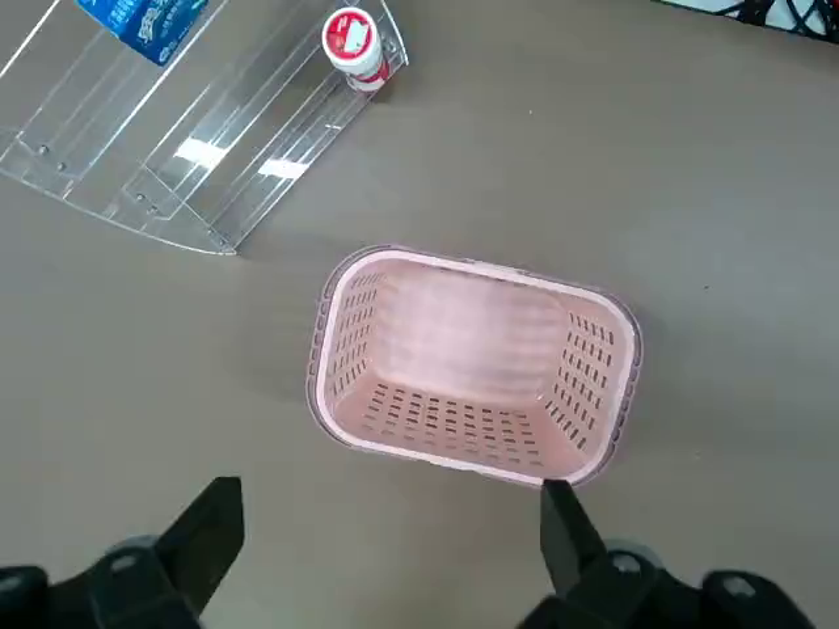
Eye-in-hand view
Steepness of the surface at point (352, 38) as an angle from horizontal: 6 deg
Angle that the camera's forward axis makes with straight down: 9 deg
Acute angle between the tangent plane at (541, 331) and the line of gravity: 86 deg
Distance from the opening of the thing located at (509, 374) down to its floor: 17.2 cm
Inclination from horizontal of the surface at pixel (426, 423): 86 deg
